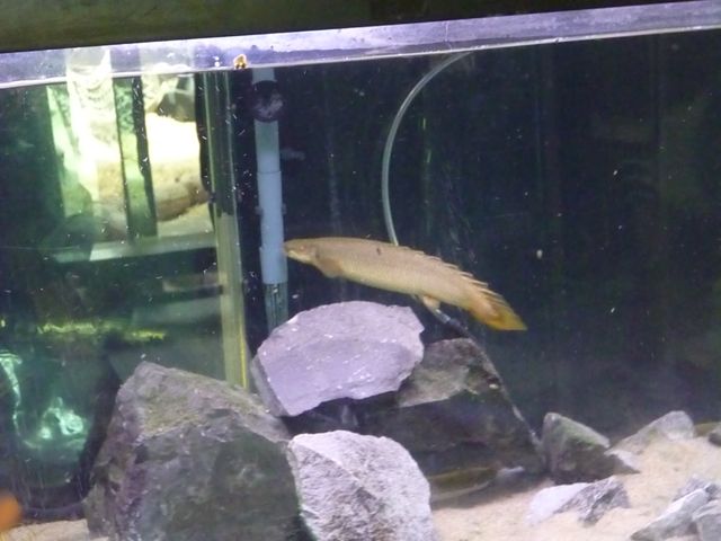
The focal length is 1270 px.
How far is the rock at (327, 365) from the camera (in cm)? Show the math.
Endpoints: (250, 372), (424, 328)
Real span ≈ 18.6 cm
Span in pixels = √((424 - 250)² + (372 - 328)²) = 179 px
Depth = focal length · real span / span in pixels = 1270 · 18.6 / 179 = 132.0 cm
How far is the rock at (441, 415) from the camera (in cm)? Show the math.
Endpoints: (360, 424), (530, 425)
Real span ≈ 18.5 cm
Span in pixels = √((530 - 360)² + (425 - 424)²) = 170 px
Depth = focal length · real span / span in pixels = 1270 · 18.5 / 170 = 138.2 cm
